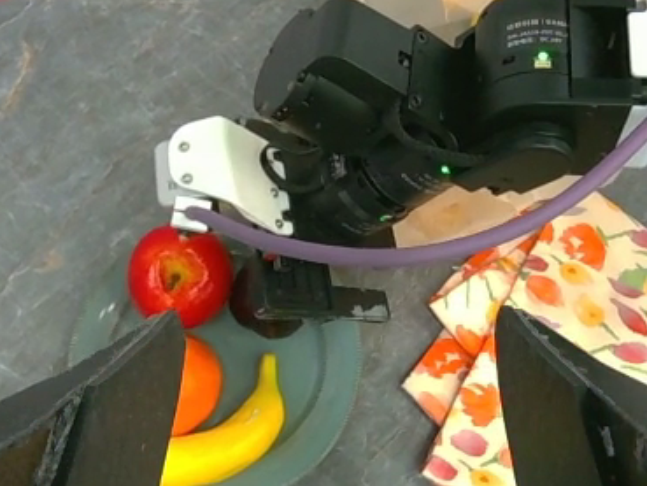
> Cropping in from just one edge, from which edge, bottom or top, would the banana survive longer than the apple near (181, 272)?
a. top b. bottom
a
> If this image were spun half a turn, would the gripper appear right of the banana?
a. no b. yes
a
